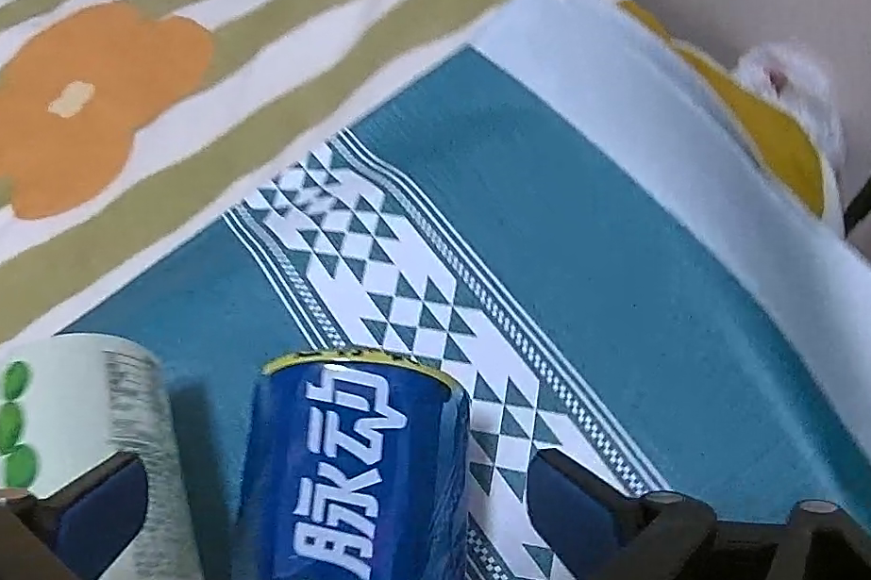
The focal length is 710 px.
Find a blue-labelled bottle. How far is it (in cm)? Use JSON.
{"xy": [354, 475], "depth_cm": 16.3}
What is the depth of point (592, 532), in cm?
11.6
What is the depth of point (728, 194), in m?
0.225
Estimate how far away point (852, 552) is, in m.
0.075
